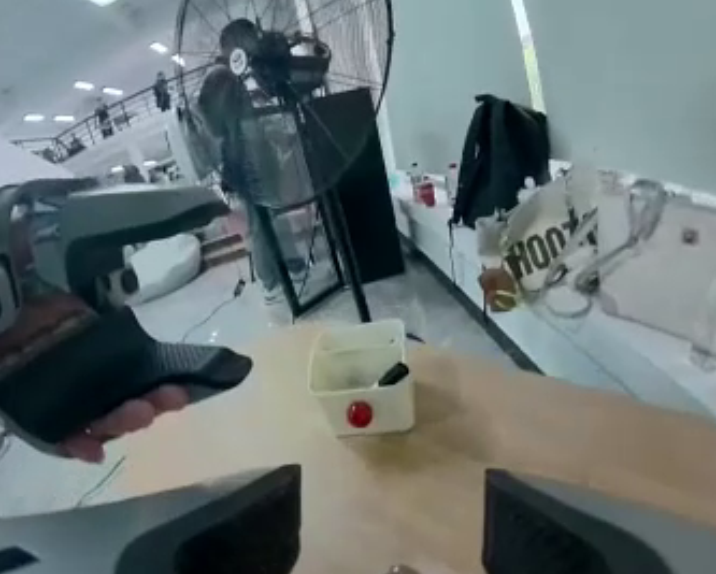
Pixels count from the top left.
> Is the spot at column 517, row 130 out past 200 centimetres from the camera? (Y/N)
N
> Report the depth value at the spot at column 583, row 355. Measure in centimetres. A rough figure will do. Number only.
63
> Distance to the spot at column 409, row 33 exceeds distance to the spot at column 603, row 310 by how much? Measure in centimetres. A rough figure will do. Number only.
103
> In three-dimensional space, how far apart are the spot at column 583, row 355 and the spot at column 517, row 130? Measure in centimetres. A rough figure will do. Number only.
72
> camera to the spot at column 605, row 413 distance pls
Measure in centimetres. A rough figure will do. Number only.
32
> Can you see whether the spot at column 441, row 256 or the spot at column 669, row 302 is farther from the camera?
spot at column 441, row 256
